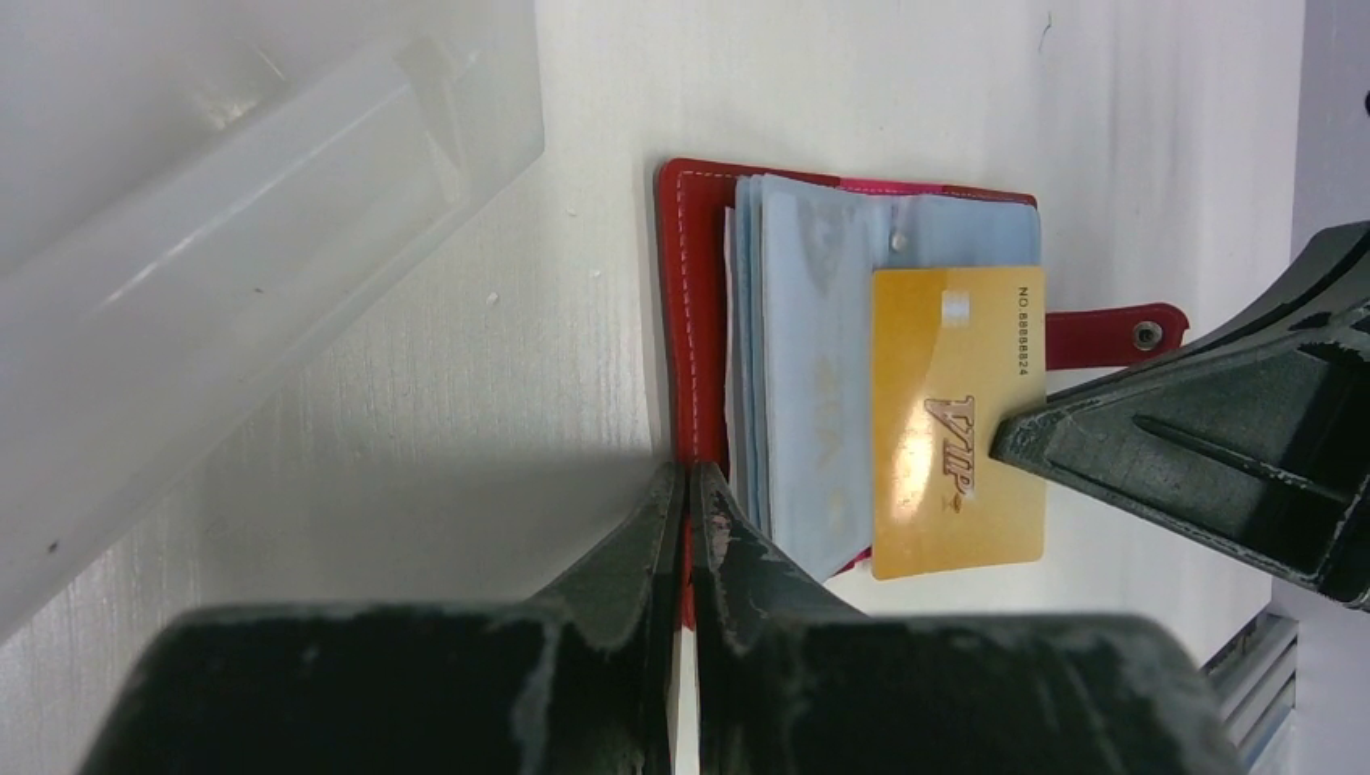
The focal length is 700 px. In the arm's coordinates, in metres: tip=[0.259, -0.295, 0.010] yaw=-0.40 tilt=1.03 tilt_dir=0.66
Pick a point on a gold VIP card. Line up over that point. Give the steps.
Gold VIP card: at (958, 318)
Where the gripper would land: (678, 475)
Offset right in the image ≈ 0.079 m
Offset up in the image ≈ 0.036 m
Image right, in the arm's axes = (cos(yaw), sin(yaw)) = (cos(-0.40), sin(-0.40)) = (0.921, -0.389)
Image up, in the arm's axes = (-sin(yaw), cos(yaw)) = (0.389, 0.921)
Move = offset right * image right + offset up * image up = 0.079 * (0.921, -0.389) + 0.036 * (0.389, 0.921) = (0.087, 0.002) m
Goal = tip + move = (0.259, -0.295) + (0.087, 0.002) = (0.346, -0.293) m
Length of the move = sqrt(0.087^2 + 0.002^2) = 0.087 m
Lined up to begin with (within 0.02 m)? 0.087 >= 0.02, so no
